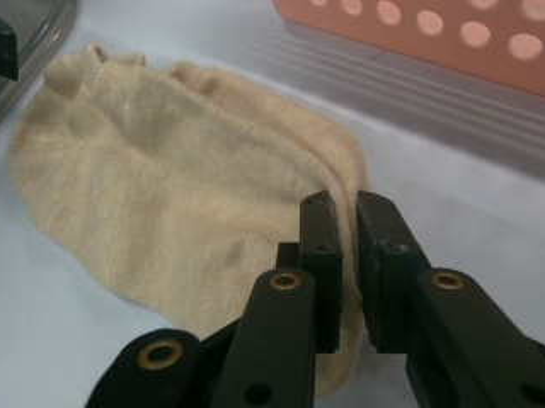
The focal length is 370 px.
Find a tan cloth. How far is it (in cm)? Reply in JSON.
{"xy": [167, 164], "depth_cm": 13.4}
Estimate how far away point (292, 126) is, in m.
0.119
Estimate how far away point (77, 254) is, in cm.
14.3
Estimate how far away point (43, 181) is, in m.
0.155
